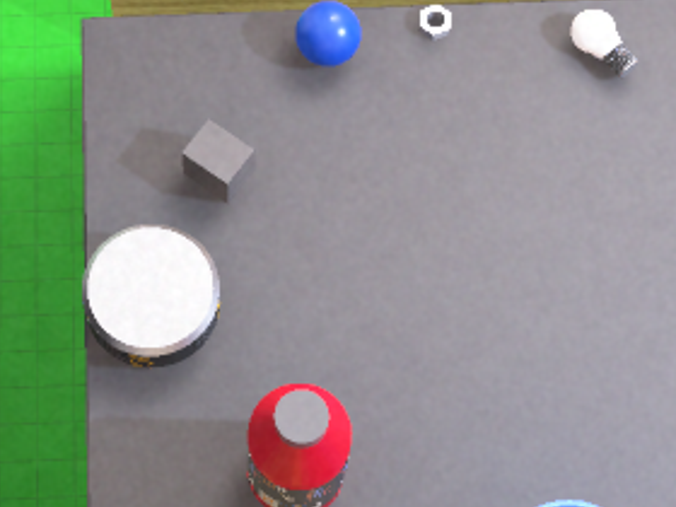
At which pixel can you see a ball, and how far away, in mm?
(327, 32), 1292 mm

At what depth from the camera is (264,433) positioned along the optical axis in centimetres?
113.8

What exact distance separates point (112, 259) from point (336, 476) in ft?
0.658

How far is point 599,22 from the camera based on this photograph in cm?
131.6

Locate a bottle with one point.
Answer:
[298,450]

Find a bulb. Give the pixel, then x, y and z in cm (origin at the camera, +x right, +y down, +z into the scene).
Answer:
(602,39), at (17.1, -13.8, 131.7)

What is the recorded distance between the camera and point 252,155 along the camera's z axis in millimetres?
1274

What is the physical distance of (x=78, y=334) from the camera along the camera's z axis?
6.491 ft

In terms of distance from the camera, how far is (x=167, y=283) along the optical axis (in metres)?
1.240

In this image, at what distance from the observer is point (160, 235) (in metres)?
1.250

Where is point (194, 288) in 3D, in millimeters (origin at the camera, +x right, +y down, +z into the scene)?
(-88, 22, 1240)

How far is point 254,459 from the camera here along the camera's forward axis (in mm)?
1149

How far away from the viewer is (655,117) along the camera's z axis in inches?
52.27

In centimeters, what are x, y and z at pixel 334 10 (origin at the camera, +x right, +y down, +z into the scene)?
(-0.2, -15.6, 129.7)
